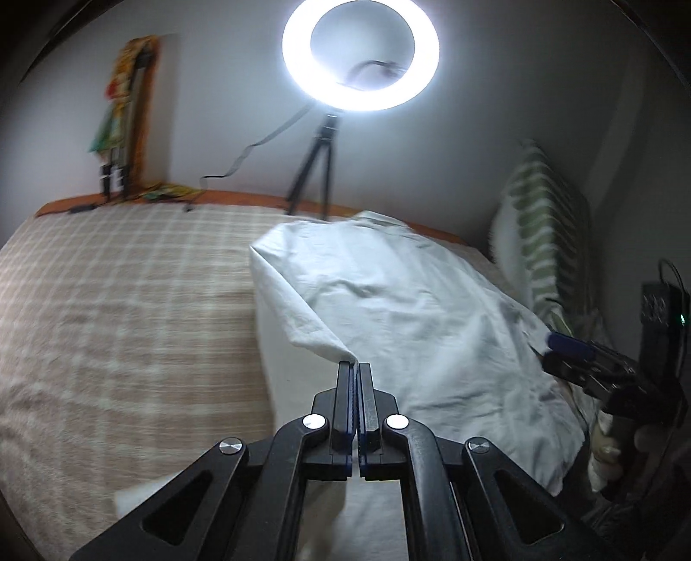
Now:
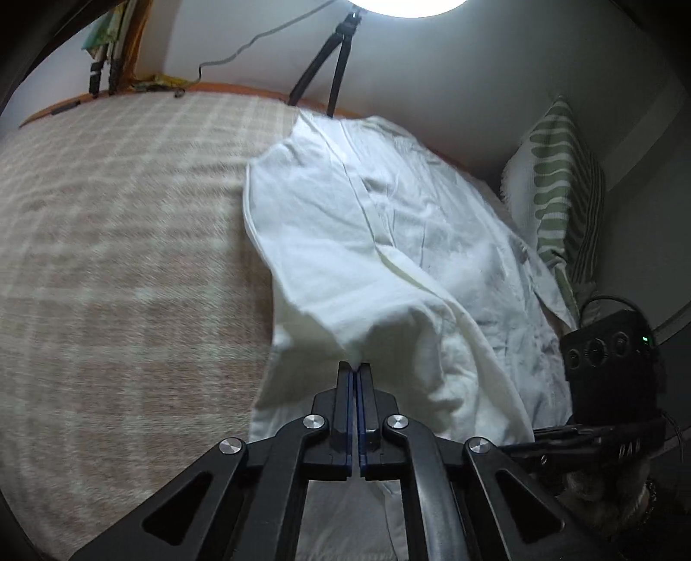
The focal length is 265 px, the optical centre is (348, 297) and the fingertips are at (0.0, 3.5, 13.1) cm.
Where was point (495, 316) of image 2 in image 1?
[487, 385]
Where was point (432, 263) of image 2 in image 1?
[426, 353]
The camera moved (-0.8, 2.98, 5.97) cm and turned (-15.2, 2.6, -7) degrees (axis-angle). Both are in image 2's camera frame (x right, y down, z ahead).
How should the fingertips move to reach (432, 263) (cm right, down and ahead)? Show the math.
In image 1: (426, 353)
Lens distortion: too large to triangulate
Estimated depth ≈ 25.8 cm
Right of the camera ≈ 8.4 cm
Down from the camera ≈ -3.5 cm
From the fingertips = (right, down, depth) − fingertips = (8.4, -3.5, 25.8) − (0.0, 3.5, 13.1) = (8.4, -7.0, 12.7) cm
Would closing now pinch that exact spot? no
